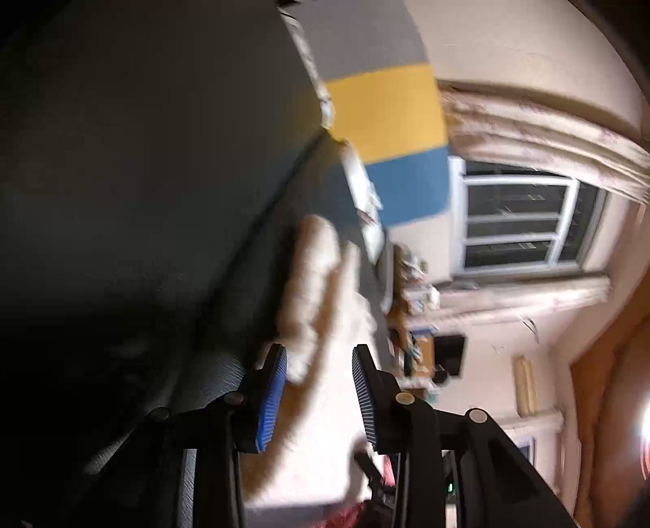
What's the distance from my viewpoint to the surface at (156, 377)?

82 mm, roughly.

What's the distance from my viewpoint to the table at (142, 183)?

80 mm, roughly.

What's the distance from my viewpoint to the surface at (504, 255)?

1631 mm, roughly.

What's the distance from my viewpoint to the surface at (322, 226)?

214 mm, roughly.

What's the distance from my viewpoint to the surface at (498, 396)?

2363 mm, roughly.

